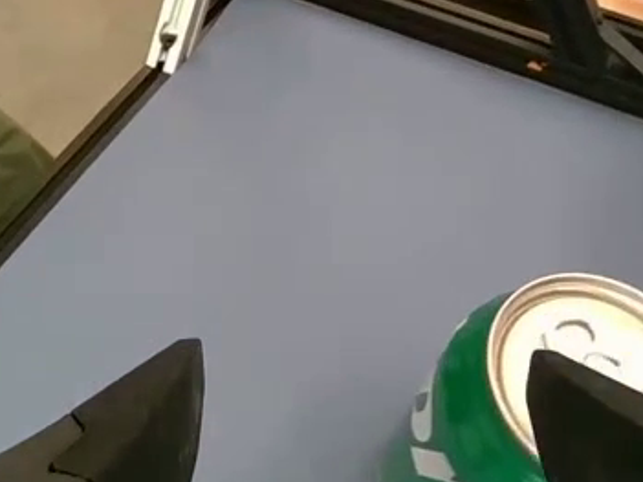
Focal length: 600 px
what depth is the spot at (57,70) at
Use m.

1.488 meters

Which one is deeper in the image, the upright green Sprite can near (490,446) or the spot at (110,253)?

the spot at (110,253)

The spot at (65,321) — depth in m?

0.257 meters

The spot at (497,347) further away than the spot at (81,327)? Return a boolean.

false

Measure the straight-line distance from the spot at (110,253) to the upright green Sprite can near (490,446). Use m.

0.207 meters

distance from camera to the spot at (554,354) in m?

0.100 meters

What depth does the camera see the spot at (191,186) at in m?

0.308 meters

